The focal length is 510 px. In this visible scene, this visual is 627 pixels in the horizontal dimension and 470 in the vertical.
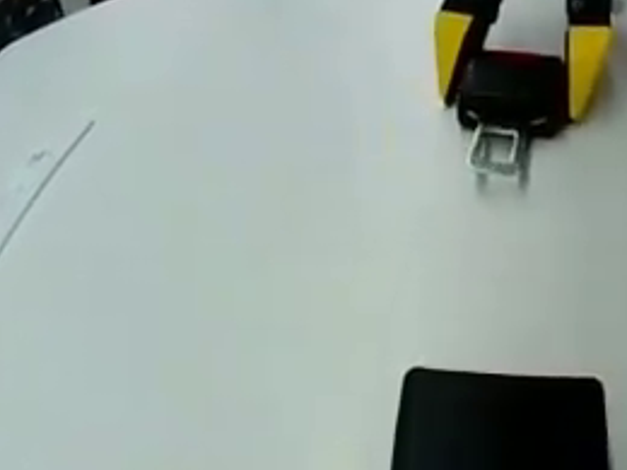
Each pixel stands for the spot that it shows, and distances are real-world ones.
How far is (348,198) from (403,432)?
0.424 feet

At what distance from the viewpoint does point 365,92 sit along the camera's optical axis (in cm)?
28.4

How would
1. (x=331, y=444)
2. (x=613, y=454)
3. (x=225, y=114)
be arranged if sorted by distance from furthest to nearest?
(x=225, y=114), (x=331, y=444), (x=613, y=454)

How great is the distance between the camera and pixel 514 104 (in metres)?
0.211

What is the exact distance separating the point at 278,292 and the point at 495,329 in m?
0.081

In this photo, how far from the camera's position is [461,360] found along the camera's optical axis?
0.493ft

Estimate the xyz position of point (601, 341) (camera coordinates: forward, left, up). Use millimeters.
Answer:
(140, -90, -34)

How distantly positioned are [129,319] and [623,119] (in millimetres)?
250

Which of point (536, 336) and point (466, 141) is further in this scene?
point (466, 141)

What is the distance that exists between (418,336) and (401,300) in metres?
0.017

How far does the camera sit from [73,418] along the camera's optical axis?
0.177 metres

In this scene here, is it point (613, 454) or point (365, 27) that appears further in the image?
point (365, 27)

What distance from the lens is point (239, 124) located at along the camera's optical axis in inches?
11.47

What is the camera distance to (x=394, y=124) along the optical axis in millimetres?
254

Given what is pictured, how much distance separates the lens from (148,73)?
403 millimetres

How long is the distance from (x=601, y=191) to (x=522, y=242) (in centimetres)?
4.7

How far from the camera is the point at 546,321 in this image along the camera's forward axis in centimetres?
15.1

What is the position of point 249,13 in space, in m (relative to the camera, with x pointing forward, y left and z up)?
(0.453, 0.073, 0.206)

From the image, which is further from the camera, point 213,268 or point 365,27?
point 365,27

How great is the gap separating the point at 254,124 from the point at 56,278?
0.444 feet

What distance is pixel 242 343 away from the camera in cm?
17.9

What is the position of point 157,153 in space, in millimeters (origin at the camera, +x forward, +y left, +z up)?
(295, 95, 49)

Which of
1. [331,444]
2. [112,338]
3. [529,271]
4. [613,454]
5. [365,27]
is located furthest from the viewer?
[365,27]
